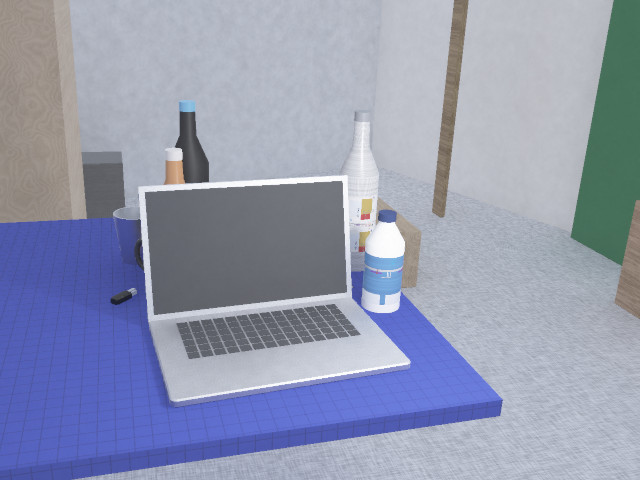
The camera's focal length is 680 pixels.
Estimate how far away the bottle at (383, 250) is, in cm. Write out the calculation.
Actual size ≈ 17.5 cm
Opposite edges: (379, 312), (387, 210)
Apparent size = √((387 − 379)² + (312 − 210)²) = 102 px
Depth = focal length × actual size ÷ apparent size = 680 × 17.5 ÷ 102 = 116.7 cm
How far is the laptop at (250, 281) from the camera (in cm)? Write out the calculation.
Actual size ≈ 34.3 cm
Opposite edges: (146, 298), (350, 265)
Apparent size = √((350 − 146)² + (298 − 265)²) = 207 px
Depth = focal length × actual size ÷ apparent size = 680 × 34.3 ÷ 207 = 112.7 cm
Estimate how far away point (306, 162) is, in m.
4.916
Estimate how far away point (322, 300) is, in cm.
115.4
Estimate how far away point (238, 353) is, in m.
0.977
